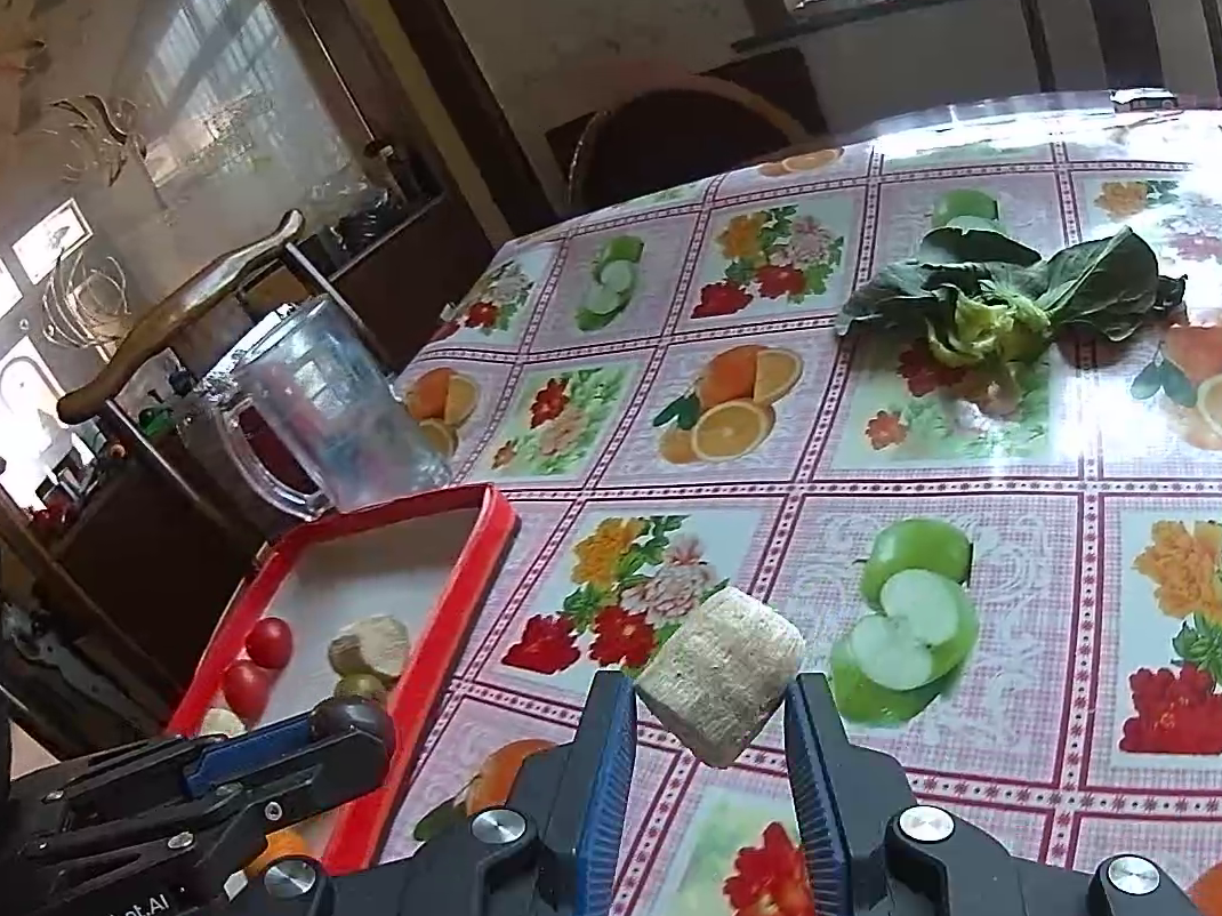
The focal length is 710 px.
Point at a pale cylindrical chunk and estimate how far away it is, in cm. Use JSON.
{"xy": [715, 685], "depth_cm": 11.9}
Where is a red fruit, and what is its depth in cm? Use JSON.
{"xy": [271, 640], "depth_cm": 35.8}
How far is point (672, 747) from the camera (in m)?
0.236
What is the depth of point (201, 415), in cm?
69.0
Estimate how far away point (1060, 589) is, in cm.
21.7
